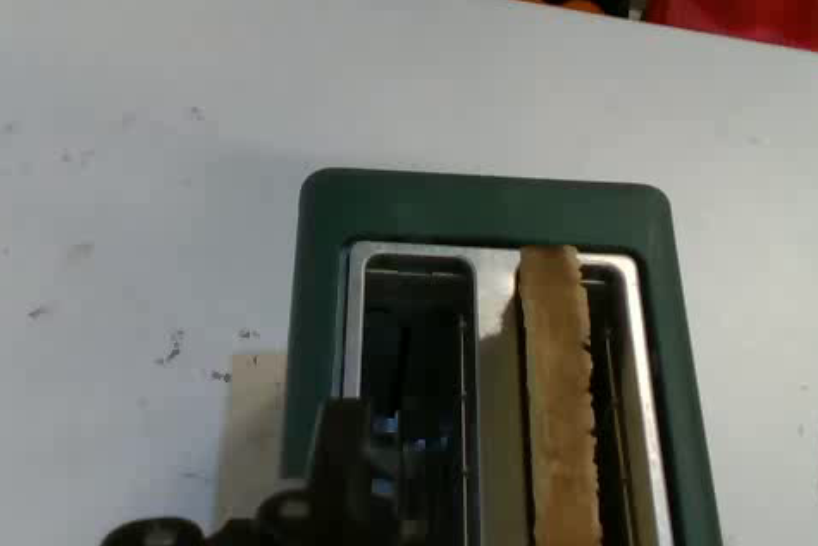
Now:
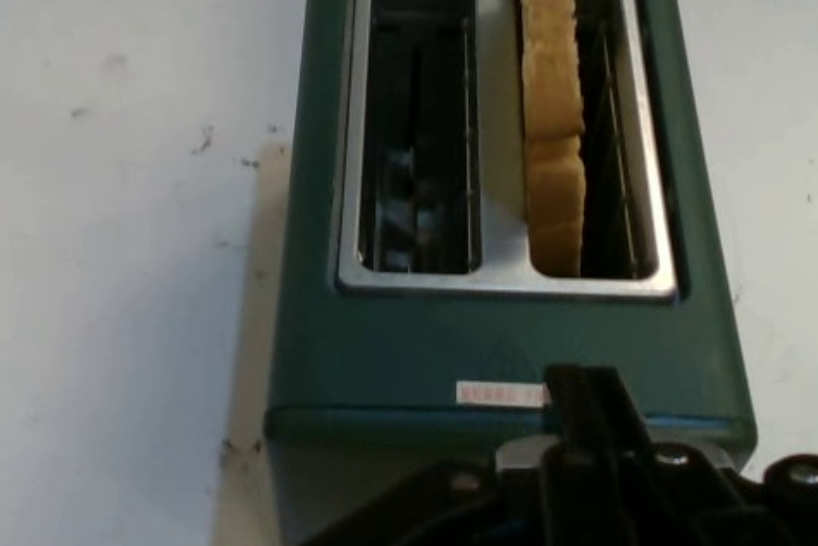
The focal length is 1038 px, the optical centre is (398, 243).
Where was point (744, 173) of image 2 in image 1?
[736, 397]
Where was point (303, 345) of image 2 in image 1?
out of view
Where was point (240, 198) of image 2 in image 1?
[208, 419]
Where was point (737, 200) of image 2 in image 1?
[729, 430]
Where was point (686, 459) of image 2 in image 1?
out of view
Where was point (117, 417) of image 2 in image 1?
out of view
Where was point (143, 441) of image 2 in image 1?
out of view
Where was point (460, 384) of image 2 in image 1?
out of view
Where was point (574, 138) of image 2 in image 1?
out of view
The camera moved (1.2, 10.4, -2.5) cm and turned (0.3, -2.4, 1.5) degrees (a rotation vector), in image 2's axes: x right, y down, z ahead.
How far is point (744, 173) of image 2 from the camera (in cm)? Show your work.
Match in image 1: (736, 397)
Lens distortion: small
Corrected for the turn = (736, 397) rotated by (-0.3, 2.4, -1.5) degrees = (789, 395)
Shift in y = 395 - 173 = 222 px
Pixels from centre = 395 - 243 = 152 px
Depth = (focal length * move down - pixels from centre * move ahead) / shift = (1038 * 10.4 - 152 * (-2.5)) / 222 = (10795.2 - (-380)) / 222 = 11175.2 / 222 = 50.3 cm
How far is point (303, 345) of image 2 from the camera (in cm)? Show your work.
Match in image 1: out of view, so can't triangulate
Estimated depth ≈ 27.4 cm
